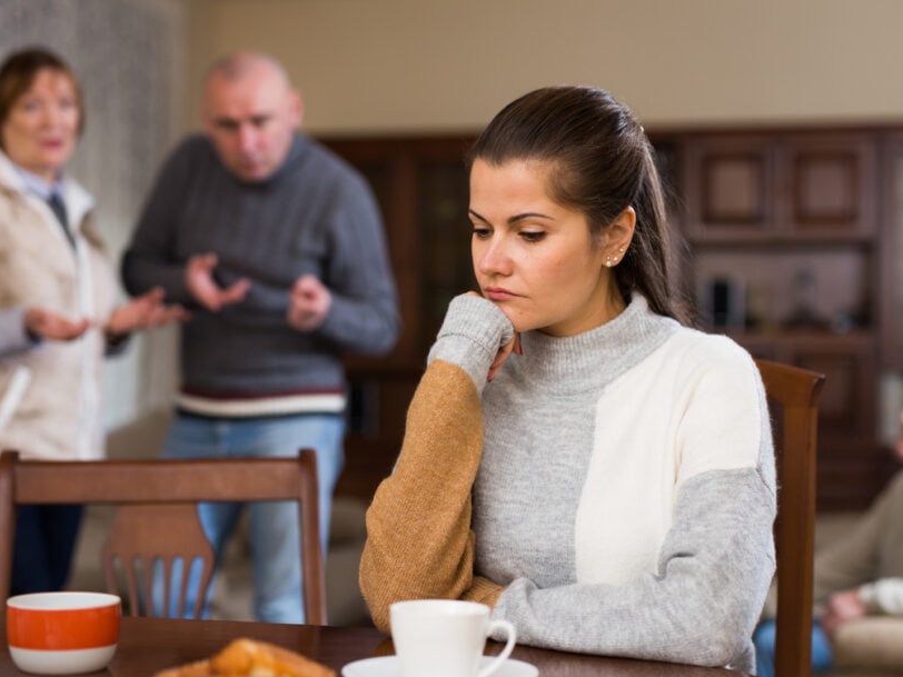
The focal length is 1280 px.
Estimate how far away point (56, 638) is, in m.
0.987
